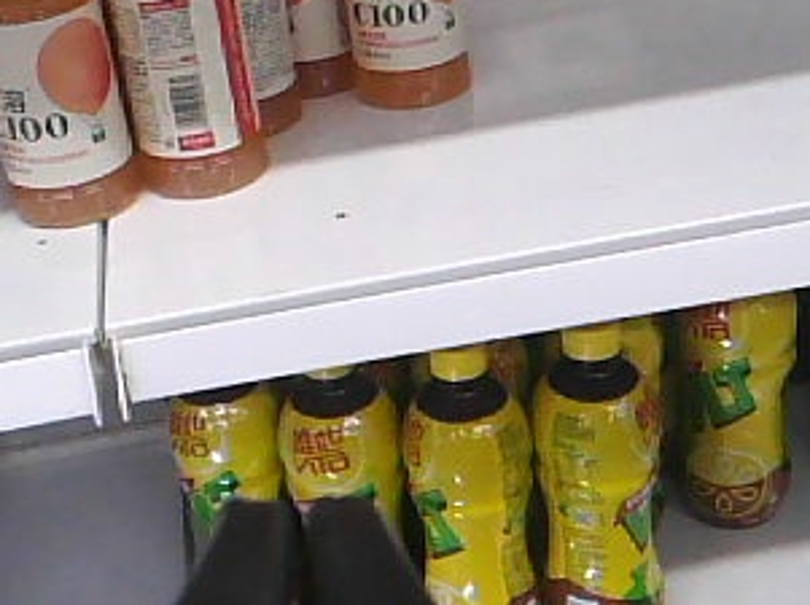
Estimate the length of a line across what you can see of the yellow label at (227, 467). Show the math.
True span ≈ 5.4 cm
Edges: (182, 475), (277, 460)
Span in the image = √((277 - 182)² + (475 - 460)²) = 96 px
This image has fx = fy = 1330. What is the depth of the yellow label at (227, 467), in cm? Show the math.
Depth = focal length · true span / span in the image = 1330 · 5.4 / 96 = 74.8 cm
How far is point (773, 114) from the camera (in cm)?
64.8
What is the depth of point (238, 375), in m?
0.561
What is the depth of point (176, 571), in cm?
86.9
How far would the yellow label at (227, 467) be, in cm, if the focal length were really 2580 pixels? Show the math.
Depth = focal length · true span / span in the image = 2580 · 5.4 / 96 = 145.1 cm
